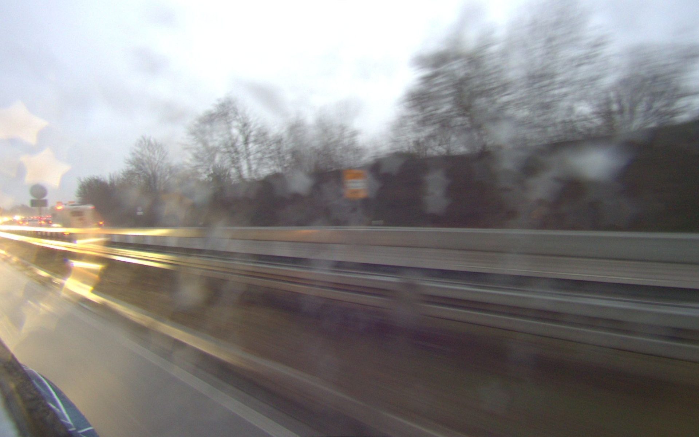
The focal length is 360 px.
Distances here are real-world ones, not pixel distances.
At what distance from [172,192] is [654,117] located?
2007 inches

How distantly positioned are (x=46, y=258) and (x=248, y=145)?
2493cm

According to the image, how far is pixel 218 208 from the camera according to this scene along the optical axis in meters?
39.6

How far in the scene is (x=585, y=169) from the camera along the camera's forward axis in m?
17.3

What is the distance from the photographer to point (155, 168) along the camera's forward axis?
2408 inches

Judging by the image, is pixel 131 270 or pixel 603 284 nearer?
pixel 603 284

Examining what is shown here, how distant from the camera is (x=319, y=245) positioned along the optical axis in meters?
4.55

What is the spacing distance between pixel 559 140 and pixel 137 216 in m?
54.2

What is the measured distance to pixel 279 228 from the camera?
32.7 metres

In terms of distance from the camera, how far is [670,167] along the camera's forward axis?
57.5 feet

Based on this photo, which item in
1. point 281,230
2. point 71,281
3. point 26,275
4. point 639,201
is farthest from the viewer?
point 281,230

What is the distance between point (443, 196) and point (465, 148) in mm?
4188

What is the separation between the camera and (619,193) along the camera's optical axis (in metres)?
16.1

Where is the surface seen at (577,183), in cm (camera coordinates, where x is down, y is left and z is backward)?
(-182, -1298, -2022)

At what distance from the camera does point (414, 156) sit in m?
27.5

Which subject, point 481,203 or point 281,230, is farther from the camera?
point 281,230

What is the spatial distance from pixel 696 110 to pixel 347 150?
18.0 m

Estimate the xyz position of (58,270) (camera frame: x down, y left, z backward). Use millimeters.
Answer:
(1569, 8783, -11147)

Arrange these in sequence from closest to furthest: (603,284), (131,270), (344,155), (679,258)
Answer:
(679,258) < (603,284) < (131,270) < (344,155)

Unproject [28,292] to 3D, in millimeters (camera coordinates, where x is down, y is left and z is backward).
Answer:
(1640, 7070, -8139)

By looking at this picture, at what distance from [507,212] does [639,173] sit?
19.9 ft

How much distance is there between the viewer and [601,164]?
1673 centimetres

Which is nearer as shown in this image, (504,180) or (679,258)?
(679,258)
